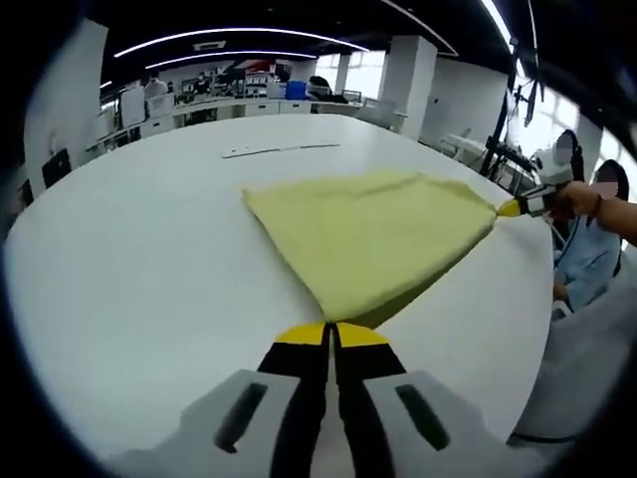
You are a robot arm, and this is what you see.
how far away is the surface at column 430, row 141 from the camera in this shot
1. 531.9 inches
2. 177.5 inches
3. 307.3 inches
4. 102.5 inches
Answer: 2
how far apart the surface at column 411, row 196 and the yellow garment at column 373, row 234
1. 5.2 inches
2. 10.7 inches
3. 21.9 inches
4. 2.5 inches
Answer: 1
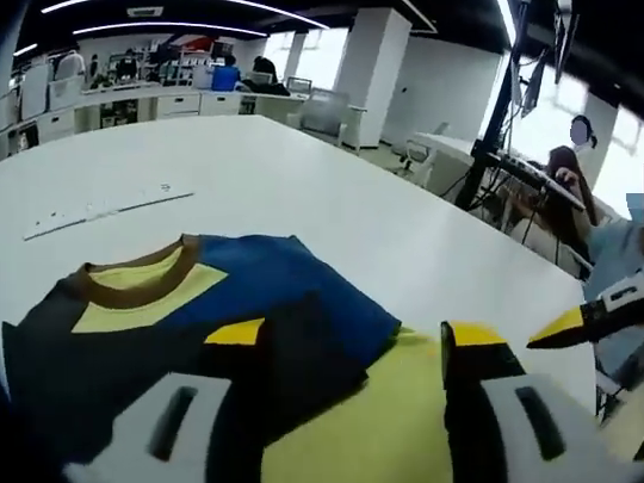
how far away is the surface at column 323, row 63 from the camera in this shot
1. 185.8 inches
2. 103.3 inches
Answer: 1
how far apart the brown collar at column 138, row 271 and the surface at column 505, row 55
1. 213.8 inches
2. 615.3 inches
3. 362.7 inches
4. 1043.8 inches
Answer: 1
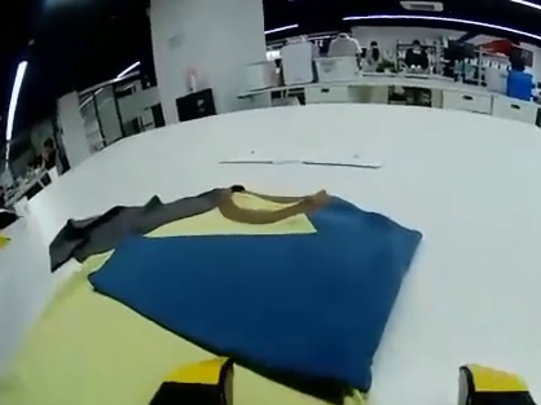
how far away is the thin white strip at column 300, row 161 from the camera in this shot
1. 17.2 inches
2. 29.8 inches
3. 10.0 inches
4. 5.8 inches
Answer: 1
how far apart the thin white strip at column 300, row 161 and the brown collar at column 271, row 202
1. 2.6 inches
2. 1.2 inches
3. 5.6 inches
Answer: 3
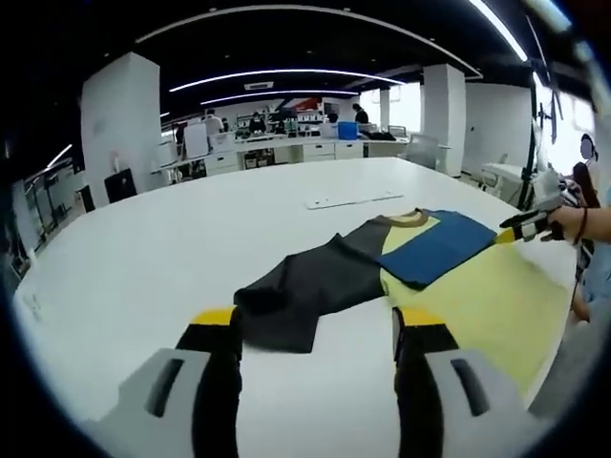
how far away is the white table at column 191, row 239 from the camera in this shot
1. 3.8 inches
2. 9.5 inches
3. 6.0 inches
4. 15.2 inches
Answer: 4
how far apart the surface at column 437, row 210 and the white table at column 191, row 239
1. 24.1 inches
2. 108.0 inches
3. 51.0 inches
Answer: 1
